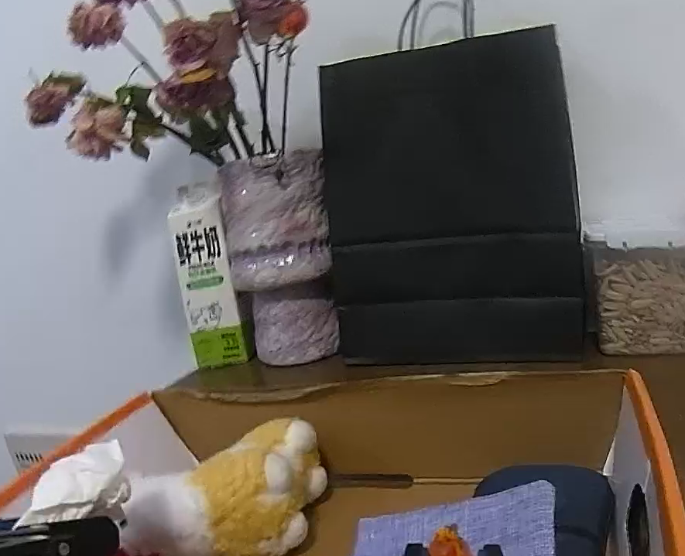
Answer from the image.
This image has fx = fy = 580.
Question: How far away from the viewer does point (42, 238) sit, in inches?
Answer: 38.7

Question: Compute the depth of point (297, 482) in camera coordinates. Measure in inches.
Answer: 11.6

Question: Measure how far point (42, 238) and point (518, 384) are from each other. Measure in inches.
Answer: 37.8

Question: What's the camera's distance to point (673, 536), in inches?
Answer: 5.6

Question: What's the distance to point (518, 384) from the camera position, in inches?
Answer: 12.0

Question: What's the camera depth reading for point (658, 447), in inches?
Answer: 7.6

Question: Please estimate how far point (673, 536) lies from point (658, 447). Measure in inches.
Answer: 2.3

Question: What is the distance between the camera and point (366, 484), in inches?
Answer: 13.6

